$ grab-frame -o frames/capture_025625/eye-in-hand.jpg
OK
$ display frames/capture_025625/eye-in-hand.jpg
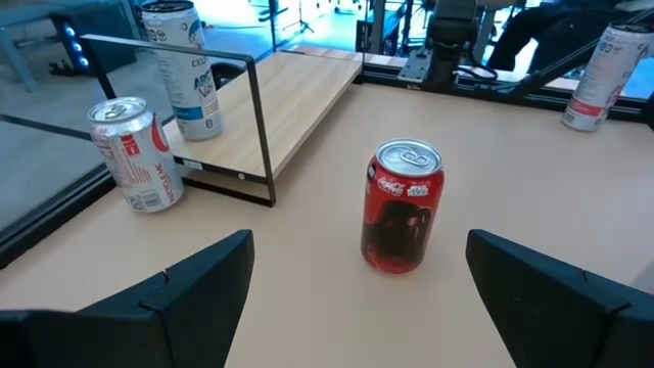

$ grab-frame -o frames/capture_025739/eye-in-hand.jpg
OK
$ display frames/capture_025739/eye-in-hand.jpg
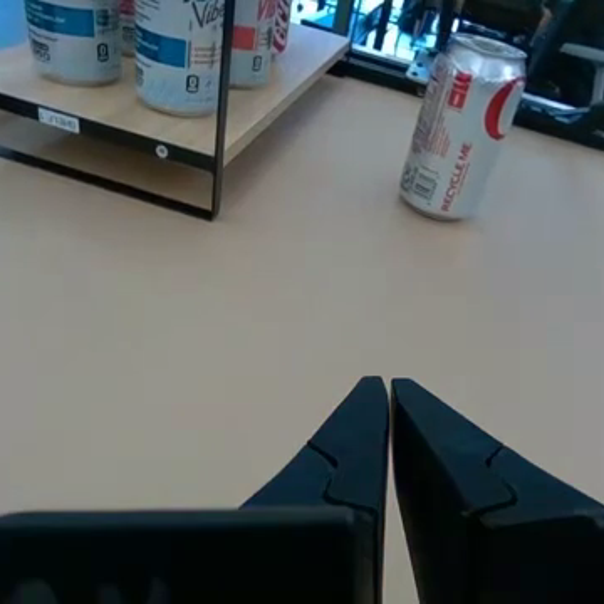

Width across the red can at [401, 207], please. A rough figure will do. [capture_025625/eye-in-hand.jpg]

Looks like 6 centimetres.

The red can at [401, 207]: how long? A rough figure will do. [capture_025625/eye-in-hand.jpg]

It's about 13 centimetres long.

